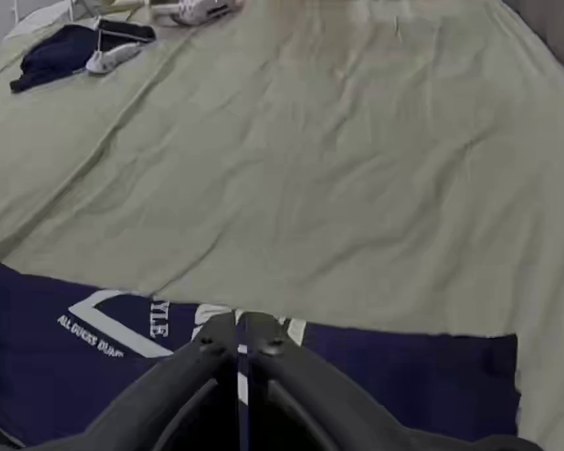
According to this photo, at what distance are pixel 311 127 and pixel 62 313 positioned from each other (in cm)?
39.2

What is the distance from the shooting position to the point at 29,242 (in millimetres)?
416

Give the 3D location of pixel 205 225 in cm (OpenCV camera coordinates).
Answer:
(-8.6, 0.1, 41.8)

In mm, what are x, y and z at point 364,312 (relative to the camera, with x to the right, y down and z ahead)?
(75, 81, 335)

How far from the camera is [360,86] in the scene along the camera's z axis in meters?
0.57

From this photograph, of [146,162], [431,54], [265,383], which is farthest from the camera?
[431,54]

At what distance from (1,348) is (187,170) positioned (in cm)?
31.5

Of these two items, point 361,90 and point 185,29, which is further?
point 185,29

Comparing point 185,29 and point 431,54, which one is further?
point 185,29

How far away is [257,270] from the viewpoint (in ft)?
1.23

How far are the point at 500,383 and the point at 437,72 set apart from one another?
50.8 cm

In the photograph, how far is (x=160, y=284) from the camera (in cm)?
37.2

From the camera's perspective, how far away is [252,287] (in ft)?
1.19

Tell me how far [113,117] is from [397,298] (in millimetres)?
537

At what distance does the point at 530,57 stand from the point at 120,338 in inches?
32.18

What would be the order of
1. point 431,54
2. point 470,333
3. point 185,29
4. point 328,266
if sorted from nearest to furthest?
point 470,333, point 328,266, point 431,54, point 185,29

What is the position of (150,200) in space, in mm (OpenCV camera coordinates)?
(-166, -29, 451)

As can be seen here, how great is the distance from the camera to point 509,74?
0.55 meters

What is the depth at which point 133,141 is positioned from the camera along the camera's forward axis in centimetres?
53.3

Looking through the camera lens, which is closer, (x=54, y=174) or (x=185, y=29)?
(x=54, y=174)

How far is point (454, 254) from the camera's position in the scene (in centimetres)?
36.0

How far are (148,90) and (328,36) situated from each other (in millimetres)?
388

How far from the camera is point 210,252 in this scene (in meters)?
0.40
